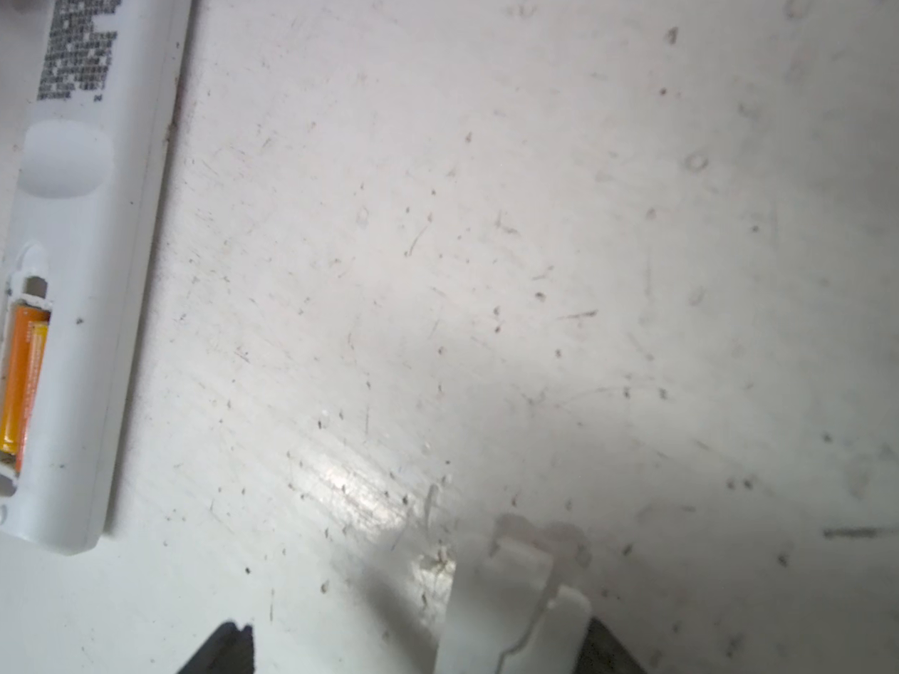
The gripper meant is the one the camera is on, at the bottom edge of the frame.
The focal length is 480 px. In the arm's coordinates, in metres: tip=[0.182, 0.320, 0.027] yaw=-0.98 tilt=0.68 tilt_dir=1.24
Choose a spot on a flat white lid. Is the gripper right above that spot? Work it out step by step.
Flat white lid: pixel (491, 654)
Where the gripper would land: (438, 609)
Offset right in the image ≈ 0.012 m
Offset up in the image ≈ -0.007 m
Image right, in the arm's axes = (cos(yaw), sin(yaw)) = (cos(-0.98), sin(-0.98)) = (0.557, -0.830)
Image up, in the arm's axes = (-sin(yaw), cos(yaw)) = (0.830, 0.557)
Move = offset right · image right + offset up · image up = 0.012 · (0.557, -0.830) + (-0.007) · (0.830, 0.557) = (0.001, -0.014) m
Goal = tip + move = (0.182, 0.320) + (0.001, -0.014) = (0.183, 0.306) m
Length of the move = √(0.001² + (-0.014)²) = 0.014 m
Lined up (within 0.02 m)? 0.014 < 0.02, so yes
